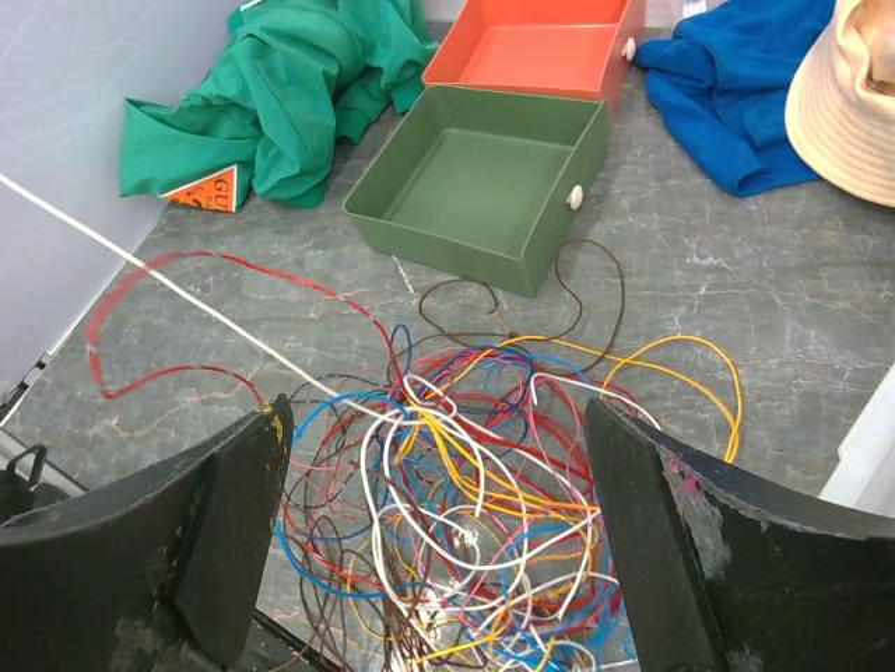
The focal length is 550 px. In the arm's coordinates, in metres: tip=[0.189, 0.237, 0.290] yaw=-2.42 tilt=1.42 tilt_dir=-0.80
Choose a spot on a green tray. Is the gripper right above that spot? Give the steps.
Green tray: pixel (467, 196)
Where the gripper would land: (559, 568)
Error right in the picture ≈ -0.053 m
Error up in the picture ≈ 0.358 m
Picture right, in the arm's axes = (cos(yaw), sin(yaw)) = (cos(-2.42), sin(-2.42)) = (-0.751, -0.661)
Picture up, in the arm's axes = (-sin(yaw), cos(yaw)) = (0.661, -0.751)
Move = error right × picture right + error up × picture up = -0.053 × (-0.751, -0.661) + 0.358 × (0.661, -0.751) = (0.276, -0.234) m
Goal = tip + move = (0.189, 0.237) + (0.276, -0.234) = (0.465, 0.003) m
Distance to move = √(0.276² + (-0.234)²) = 0.362 m
Lined up (within 0.02 m)? 0.362 ≥ 0.02, so no
